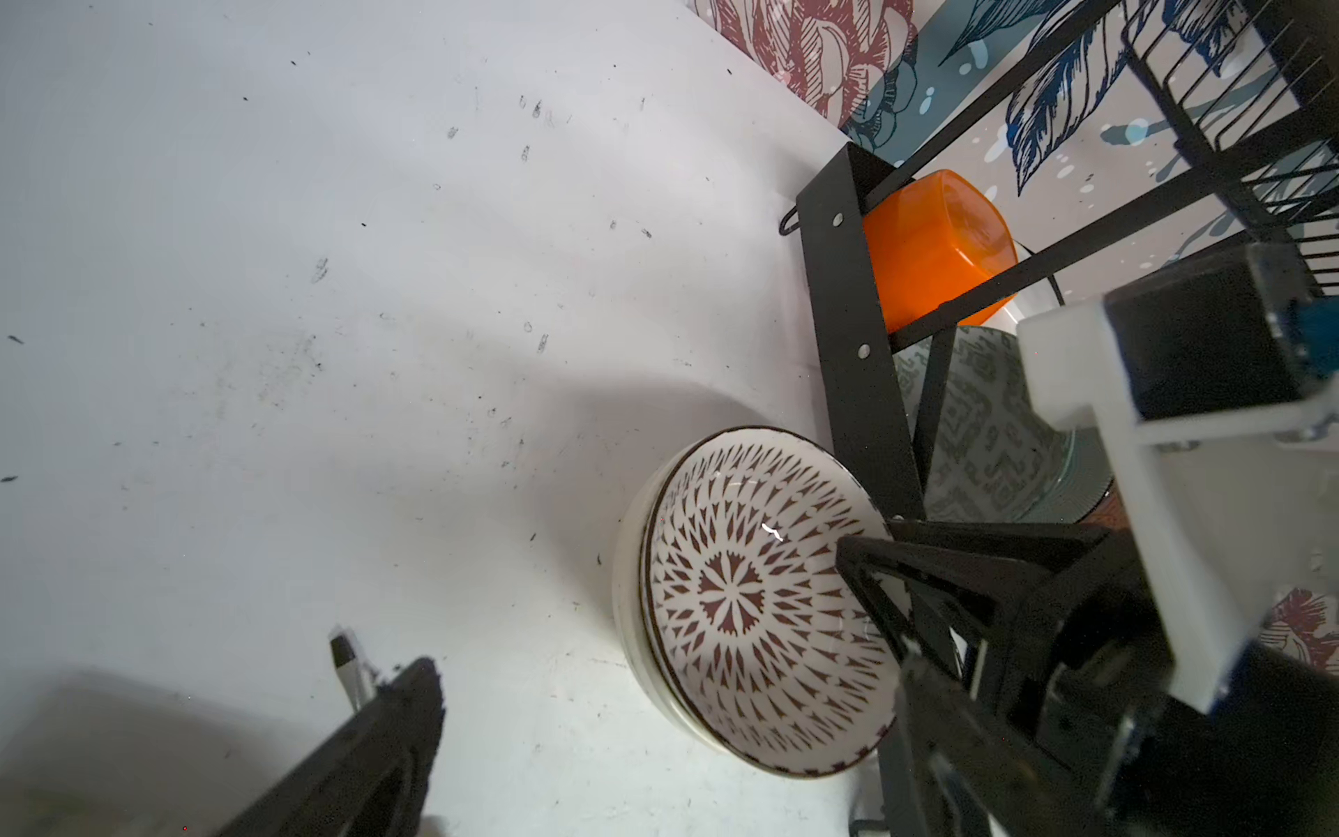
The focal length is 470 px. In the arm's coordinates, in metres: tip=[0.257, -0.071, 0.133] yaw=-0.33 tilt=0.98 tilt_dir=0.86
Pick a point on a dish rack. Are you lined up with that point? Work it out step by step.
Dish rack: at (850, 376)
Going straight down, the gripper lands at: (517, 657)
Gap right in the image ≈ 0.172 m
Gap up in the image ≈ 0.140 m
Image right, in the arm's axes = (cos(yaw), sin(yaw)) = (cos(-0.33), sin(-0.33)) = (0.946, -0.324)
Image up, in the arm's axes = (-sin(yaw), cos(yaw)) = (0.324, 0.946)
Move = gap right × image right + gap up × image up = 0.172 × (0.946, -0.324) + 0.140 × (0.324, 0.946) = (0.208, 0.077) m
Goal = tip + move = (0.257, -0.071) + (0.208, 0.077) = (0.465, 0.006) m
Distance to move = √(0.208² + 0.077²) = 0.222 m
Lined up (within 0.02 m)? 0.222 ≥ 0.02, so no
